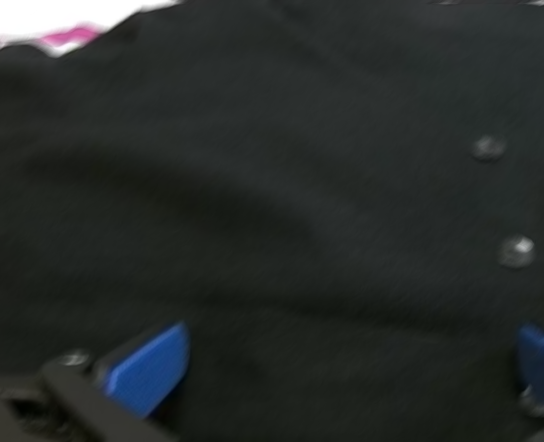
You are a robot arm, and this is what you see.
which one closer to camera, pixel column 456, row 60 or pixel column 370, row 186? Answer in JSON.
{"result": "pixel column 370, row 186"}
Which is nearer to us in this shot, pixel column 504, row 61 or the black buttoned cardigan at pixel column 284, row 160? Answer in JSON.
{"result": "black buttoned cardigan at pixel column 284, row 160"}
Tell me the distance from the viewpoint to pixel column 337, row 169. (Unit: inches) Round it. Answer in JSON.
{"result_in": 8}
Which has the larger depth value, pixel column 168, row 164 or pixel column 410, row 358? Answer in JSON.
{"result": "pixel column 168, row 164"}
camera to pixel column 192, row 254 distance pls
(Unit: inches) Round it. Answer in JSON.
{"result_in": 7}
